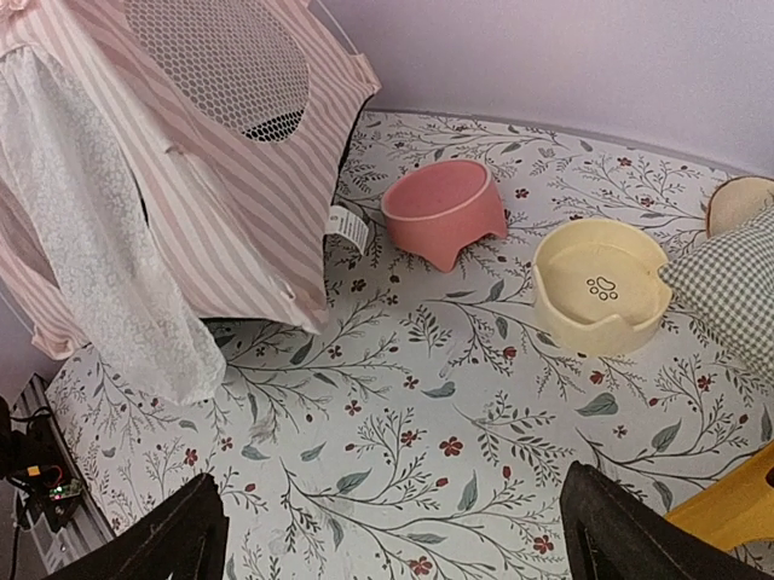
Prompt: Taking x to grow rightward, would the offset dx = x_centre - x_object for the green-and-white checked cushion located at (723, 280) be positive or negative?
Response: negative

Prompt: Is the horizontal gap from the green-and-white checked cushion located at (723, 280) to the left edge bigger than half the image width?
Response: yes

